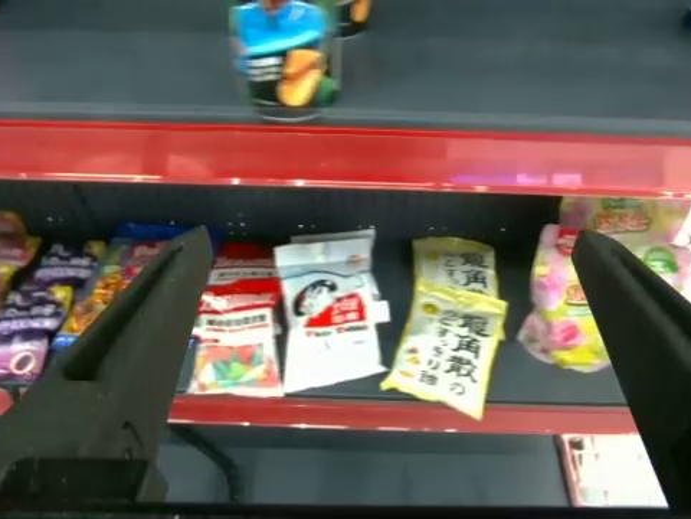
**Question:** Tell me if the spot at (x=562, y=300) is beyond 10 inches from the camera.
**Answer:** yep

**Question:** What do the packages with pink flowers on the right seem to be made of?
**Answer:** They seem to be made of thin, flexible plastic.

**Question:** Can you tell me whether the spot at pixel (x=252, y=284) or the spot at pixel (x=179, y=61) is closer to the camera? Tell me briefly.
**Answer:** Closer: the spot at pixel (x=179, y=61)

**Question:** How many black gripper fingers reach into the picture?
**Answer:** Two gripper fingers reach into the picture.

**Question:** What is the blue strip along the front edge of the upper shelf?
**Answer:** The strip is red, not blue.

